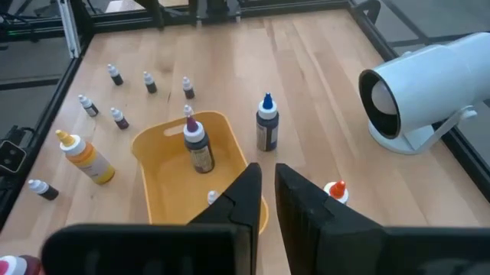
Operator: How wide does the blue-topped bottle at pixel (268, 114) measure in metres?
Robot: Probably around 0.032 m.
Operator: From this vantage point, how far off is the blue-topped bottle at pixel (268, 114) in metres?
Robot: It's about 0.358 m away.
